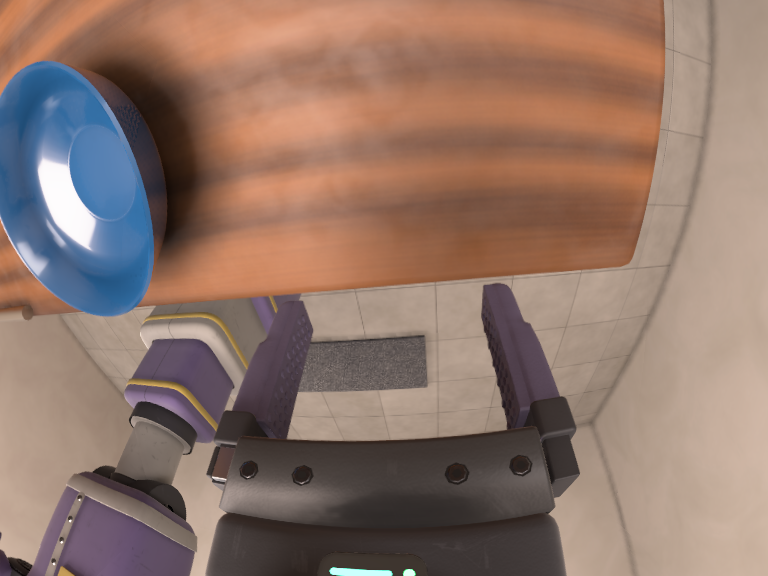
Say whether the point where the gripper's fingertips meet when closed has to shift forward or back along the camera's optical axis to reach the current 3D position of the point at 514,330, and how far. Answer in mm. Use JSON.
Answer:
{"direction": "back", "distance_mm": 31}

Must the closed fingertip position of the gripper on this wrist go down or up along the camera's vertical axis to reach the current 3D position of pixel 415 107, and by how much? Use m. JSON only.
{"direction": "up", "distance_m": 0.099}

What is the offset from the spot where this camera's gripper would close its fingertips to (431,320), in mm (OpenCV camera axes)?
(189, 124, 1218)

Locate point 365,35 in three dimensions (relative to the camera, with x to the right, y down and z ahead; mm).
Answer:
(-9, -121, 129)

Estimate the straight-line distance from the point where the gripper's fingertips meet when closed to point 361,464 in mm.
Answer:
74

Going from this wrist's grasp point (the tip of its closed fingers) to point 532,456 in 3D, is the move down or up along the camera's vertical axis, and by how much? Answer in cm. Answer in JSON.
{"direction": "down", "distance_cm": 2.6}

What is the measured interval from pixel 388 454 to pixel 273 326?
0.071m

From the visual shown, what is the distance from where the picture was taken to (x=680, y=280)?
106.6 cm

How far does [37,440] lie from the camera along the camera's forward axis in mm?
1078

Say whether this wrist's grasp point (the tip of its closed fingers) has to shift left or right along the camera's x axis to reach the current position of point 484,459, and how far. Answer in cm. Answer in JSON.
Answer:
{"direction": "right", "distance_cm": 1.6}

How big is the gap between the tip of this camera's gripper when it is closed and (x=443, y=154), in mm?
91

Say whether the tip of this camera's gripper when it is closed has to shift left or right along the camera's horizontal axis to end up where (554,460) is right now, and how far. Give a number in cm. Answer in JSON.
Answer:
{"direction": "right", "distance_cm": 3.6}

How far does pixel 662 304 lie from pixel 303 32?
5.747 feet

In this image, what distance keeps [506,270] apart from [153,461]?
1.697 ft

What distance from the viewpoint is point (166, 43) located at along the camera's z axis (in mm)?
123

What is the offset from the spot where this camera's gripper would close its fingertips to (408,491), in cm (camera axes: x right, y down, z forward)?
(0.1, 3.1, -7.4)

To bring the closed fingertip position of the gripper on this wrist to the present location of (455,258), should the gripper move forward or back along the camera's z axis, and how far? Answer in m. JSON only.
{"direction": "forward", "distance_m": 0.076}

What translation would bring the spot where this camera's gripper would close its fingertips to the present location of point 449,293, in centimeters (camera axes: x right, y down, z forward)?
(24.6, 1.3, 113.1)

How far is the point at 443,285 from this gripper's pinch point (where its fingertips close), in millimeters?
1130

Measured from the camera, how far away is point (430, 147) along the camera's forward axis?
16.5cm
